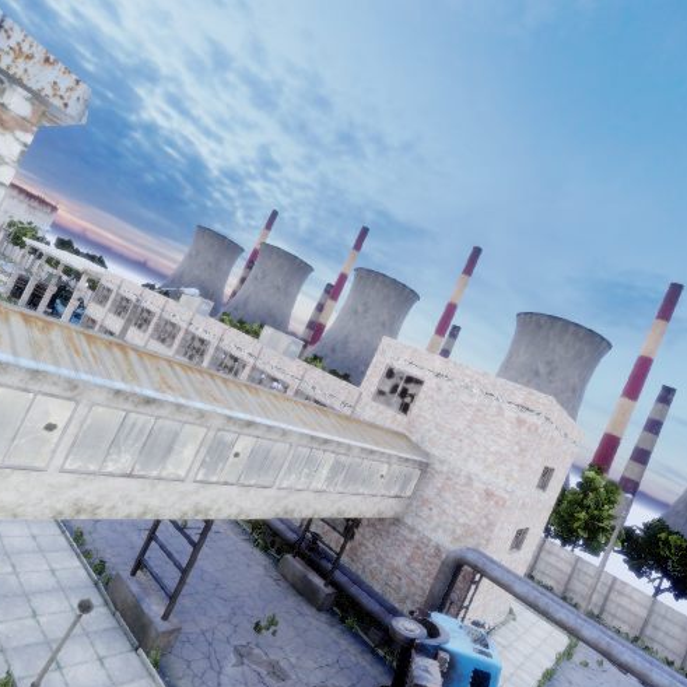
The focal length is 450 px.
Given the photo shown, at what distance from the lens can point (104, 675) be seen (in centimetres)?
1156

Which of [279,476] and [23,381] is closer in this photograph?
[23,381]

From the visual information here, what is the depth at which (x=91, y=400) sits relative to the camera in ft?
30.0

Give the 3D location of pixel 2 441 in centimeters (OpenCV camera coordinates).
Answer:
(-826, 242, 1116)

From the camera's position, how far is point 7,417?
11337 mm

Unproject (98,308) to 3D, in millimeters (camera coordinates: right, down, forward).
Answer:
(-24535, -3364, 46322)

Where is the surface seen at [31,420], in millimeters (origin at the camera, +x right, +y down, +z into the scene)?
(-7946, 2009, 11735)

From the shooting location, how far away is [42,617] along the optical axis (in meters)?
12.6

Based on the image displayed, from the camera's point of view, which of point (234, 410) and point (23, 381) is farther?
point (234, 410)

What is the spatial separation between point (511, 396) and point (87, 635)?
17639 millimetres

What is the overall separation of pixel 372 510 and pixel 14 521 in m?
13.2

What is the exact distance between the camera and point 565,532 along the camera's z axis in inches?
1533

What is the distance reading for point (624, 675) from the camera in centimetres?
2615

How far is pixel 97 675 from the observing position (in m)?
11.5

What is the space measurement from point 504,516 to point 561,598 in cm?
2495

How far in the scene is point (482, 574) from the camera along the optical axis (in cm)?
1660

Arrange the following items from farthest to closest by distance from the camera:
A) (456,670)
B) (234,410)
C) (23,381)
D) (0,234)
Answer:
(0,234) → (456,670) → (234,410) → (23,381)

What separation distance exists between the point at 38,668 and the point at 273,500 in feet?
22.2

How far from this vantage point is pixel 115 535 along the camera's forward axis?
59.0 feet

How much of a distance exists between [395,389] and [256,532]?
36.7ft

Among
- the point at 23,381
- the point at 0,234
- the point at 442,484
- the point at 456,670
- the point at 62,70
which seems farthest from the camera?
the point at 0,234

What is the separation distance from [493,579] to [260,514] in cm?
925

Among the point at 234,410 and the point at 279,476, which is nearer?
the point at 234,410
